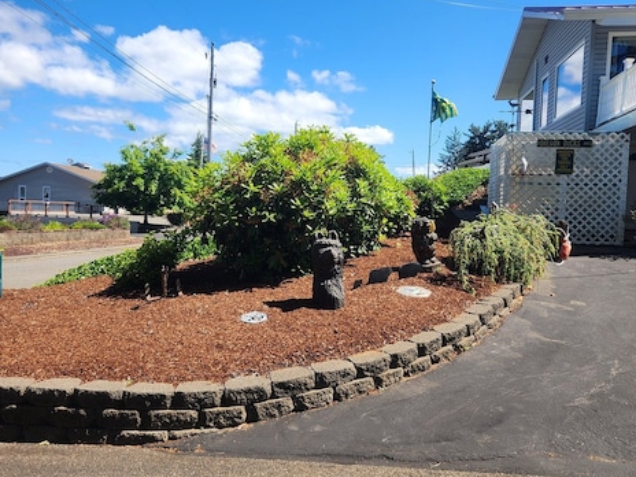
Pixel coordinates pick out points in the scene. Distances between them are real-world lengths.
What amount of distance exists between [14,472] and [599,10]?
1468cm

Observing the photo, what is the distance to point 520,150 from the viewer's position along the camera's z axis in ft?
36.8

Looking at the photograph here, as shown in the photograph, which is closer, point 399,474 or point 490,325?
point 399,474

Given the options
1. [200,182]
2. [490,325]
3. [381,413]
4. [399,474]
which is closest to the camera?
[399,474]

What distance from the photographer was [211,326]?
4450 mm

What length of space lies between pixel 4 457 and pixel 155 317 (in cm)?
187

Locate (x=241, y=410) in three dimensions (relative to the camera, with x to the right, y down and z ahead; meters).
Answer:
(-0.53, 1.19, 3.39)

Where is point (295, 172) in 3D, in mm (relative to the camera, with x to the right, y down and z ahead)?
(-291, -837, 6194)

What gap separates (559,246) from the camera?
8.84 meters

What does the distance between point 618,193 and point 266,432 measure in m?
10.1

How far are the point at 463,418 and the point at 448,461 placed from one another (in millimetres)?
553

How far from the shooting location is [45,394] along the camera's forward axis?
10.6 feet

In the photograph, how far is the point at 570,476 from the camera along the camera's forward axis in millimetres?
2915

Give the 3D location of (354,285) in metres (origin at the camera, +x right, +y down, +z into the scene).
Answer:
(0.43, 0.57, 6.00)

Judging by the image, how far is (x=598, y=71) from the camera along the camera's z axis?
1303cm

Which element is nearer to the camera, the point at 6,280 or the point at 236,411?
the point at 236,411

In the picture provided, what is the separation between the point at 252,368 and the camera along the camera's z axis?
12.2 feet

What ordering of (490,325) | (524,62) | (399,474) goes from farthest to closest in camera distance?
(524,62)
(490,325)
(399,474)

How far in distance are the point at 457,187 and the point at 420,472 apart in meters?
11.7

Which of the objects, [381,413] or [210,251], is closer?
[381,413]

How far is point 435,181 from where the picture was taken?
11.6m

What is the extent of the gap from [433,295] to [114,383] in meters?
3.59

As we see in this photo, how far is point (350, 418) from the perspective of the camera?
3.52 metres
